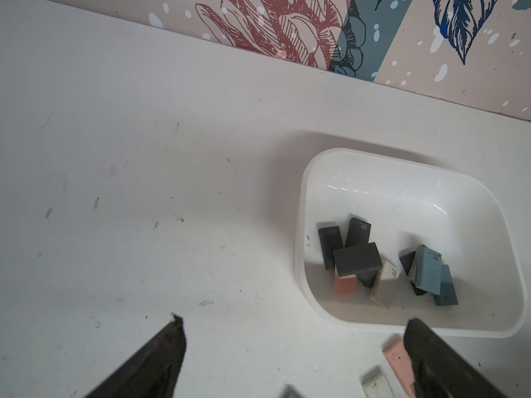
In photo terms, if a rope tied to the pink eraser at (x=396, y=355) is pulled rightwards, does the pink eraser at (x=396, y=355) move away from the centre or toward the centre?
away from the centre
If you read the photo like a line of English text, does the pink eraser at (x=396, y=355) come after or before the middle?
after
